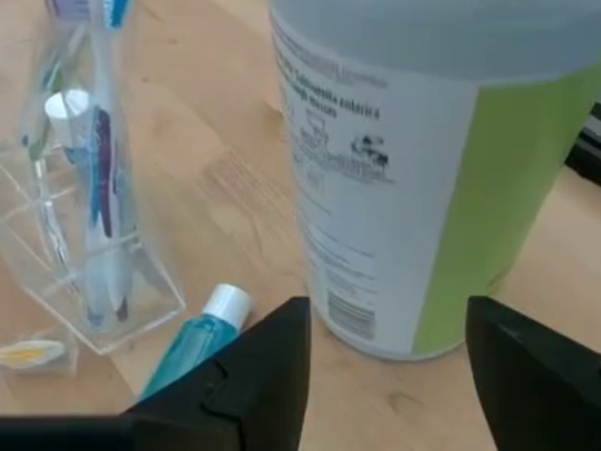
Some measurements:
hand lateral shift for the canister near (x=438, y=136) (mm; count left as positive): -14
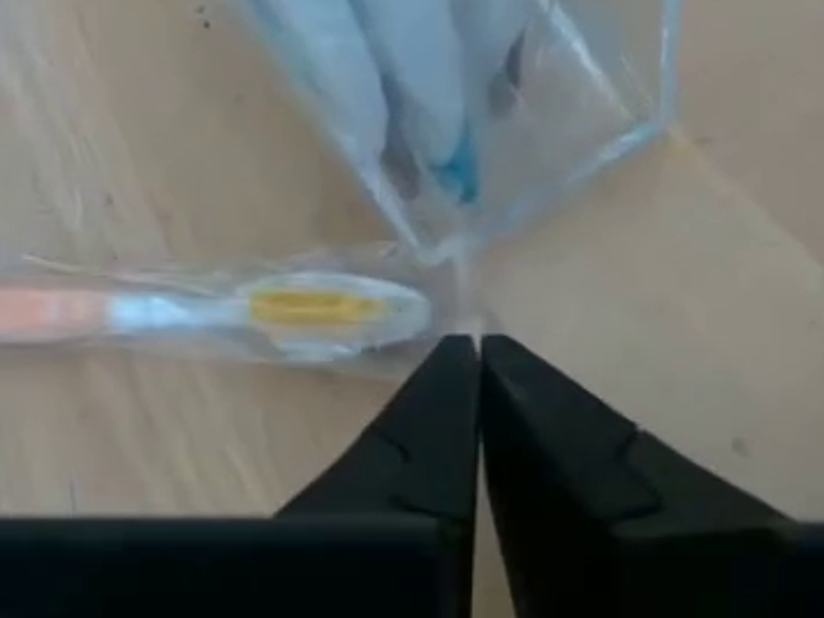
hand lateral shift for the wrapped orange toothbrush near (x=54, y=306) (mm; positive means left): 85
